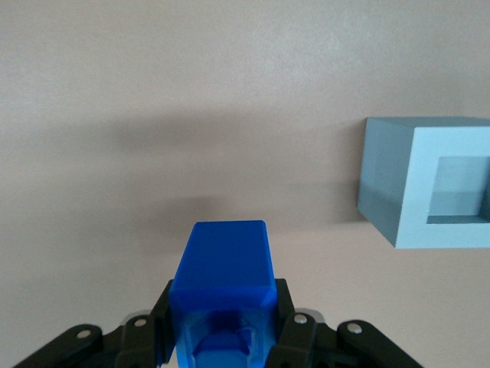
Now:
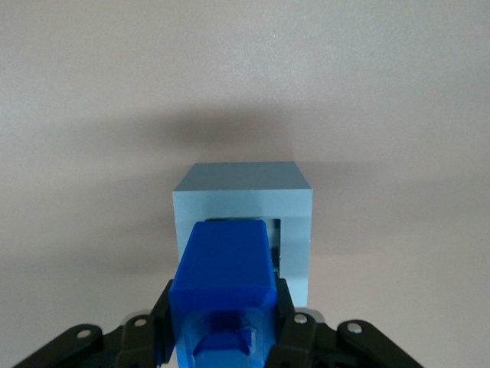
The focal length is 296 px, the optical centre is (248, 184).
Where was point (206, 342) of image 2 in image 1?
on the gripper
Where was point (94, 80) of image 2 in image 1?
[284, 30]
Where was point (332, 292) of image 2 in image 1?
[474, 250]
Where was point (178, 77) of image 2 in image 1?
[368, 30]
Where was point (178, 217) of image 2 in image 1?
[412, 157]
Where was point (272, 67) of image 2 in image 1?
[460, 22]
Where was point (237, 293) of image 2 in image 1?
moved
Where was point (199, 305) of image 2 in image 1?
moved
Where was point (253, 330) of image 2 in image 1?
moved
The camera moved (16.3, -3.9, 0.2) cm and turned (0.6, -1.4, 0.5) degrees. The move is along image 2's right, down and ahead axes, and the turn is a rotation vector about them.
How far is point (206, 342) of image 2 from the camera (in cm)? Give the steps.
Same point in image 1: it moves with the camera, so can't triangulate
Depth by eye ~ 11.8 cm
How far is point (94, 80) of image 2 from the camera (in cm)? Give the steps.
Same point in image 1: (284, 30)
Lens distortion: small
With the camera's turn undone = (284, 30) rotated by (-0.6, 1.4, -0.5) degrees = (290, 33)
Parallax in x = 290 - 94 = 196 px
Pixels from centre = 290 - 248 = 42 px
Depth = (focal length * move right - pixels from centre * move ahead) / parallax = (296 * 16.3 - 42 * 0.2) / 196 = (4824.8 - 8.4) / 196 = 4816.4 / 196 = 24.6 cm
